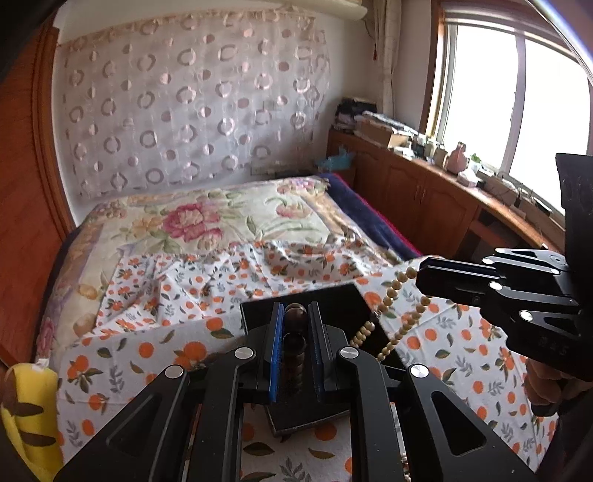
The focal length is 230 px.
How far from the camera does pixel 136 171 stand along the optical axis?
4.672 ft

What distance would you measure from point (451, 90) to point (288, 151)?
1583 millimetres

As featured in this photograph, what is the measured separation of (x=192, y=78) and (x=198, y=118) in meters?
0.34

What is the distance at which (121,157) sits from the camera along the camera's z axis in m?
1.29

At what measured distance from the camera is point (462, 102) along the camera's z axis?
1144 mm

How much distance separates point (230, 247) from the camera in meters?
0.78

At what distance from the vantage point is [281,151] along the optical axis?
187.8 centimetres

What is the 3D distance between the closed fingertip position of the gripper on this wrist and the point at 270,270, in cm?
59.1

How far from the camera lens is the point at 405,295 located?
0.32 m

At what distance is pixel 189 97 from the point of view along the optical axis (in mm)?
1285

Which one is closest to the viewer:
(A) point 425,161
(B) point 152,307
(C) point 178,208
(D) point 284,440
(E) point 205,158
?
(D) point 284,440

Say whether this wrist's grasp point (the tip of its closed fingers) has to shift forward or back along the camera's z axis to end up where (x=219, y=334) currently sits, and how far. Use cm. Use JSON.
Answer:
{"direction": "forward", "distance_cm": 11.2}

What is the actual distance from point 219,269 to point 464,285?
65.6 cm

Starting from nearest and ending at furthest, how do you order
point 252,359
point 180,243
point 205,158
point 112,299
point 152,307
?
1. point 252,359
2. point 152,307
3. point 112,299
4. point 180,243
5. point 205,158

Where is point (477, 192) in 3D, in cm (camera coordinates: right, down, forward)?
(106.9, -35.5, 99.8)

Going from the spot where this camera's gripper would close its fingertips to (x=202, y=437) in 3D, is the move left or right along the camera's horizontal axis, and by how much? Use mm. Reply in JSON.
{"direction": "left", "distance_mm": 23}

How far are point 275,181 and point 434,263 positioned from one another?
122.7 cm

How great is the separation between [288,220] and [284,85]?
134.9 centimetres

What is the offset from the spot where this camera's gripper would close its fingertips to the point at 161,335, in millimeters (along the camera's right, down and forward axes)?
(-161, 65, 95)

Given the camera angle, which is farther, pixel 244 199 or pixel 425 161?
pixel 425 161

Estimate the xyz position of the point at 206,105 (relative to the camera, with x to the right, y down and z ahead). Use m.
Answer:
(-0.687, -1.128, 1.395)

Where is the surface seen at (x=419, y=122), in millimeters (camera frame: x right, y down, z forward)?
(1028, -1083, 1467)

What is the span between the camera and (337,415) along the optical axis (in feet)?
0.45

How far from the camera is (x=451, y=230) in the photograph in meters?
1.13

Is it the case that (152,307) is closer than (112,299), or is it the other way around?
(152,307)

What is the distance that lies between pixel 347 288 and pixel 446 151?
62.62 inches
